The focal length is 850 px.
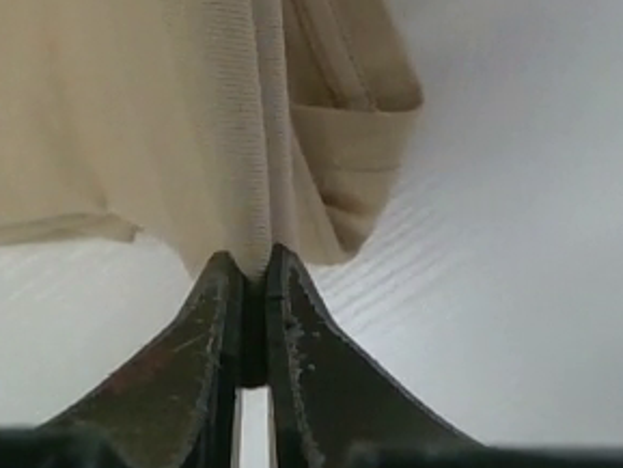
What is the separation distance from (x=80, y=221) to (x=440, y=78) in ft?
0.37

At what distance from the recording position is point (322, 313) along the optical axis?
11.7 centimetres

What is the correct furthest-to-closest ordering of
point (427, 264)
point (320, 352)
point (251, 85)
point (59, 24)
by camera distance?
point (427, 264)
point (59, 24)
point (251, 85)
point (320, 352)

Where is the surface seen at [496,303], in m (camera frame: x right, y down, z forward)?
(0.055, 0.020, 0.257)

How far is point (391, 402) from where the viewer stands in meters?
0.09

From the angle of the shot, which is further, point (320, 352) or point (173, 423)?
point (320, 352)

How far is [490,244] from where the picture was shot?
0.828 feet

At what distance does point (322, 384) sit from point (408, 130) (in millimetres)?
156

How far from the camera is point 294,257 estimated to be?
14.1cm

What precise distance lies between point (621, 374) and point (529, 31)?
10.8 cm

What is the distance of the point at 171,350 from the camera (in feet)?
0.33

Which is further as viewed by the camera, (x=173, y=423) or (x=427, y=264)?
(x=427, y=264)

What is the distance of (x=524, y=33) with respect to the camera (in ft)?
0.78

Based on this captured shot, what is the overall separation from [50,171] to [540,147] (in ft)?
0.46

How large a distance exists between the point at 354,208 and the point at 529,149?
5.4 cm

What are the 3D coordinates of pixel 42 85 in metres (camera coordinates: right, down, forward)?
(-0.076, -0.042, 0.232)

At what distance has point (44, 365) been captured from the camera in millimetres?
259

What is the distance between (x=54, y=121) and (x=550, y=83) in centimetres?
14.1

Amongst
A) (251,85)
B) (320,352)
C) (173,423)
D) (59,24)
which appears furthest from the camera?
(59,24)

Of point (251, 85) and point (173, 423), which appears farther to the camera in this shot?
point (251, 85)

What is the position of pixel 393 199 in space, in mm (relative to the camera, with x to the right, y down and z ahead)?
(24, -10, 248)

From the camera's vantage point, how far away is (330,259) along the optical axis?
0.786 ft

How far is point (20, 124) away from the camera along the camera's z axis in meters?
0.23
